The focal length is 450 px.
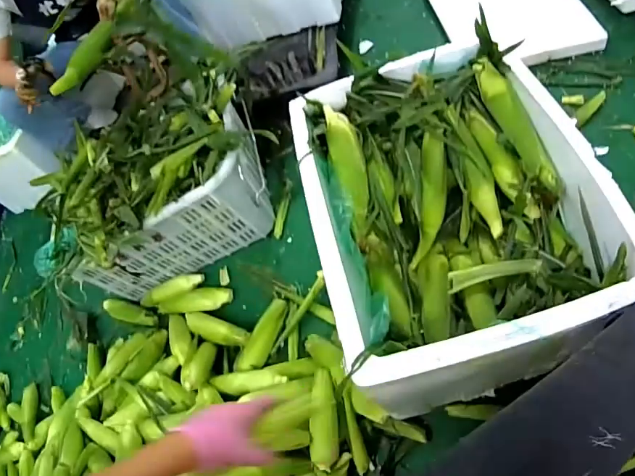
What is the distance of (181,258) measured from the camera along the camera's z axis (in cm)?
110.9

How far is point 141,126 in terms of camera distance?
1.009 m

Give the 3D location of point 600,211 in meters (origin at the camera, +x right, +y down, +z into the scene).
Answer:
(0.422, -0.041, 0.570)

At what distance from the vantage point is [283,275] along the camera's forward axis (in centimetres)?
107.4

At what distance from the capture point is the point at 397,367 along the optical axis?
1.731 feet

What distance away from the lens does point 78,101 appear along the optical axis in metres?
1.226

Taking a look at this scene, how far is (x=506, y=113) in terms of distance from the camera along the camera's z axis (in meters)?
0.735

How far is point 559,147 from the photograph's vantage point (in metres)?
0.653

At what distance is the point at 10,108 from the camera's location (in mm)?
1049

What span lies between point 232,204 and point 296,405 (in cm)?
53.7

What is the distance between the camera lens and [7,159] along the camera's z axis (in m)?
1.150

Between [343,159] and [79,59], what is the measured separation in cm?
59.8

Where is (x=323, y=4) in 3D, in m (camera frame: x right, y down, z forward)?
(0.005, -0.701, 1.210)

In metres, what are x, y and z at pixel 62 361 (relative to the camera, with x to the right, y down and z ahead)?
(-0.854, 0.401, 1.260)

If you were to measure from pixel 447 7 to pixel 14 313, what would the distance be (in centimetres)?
194.7

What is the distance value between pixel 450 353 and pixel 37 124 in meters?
1.304

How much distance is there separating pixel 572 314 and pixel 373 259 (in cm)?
41.3
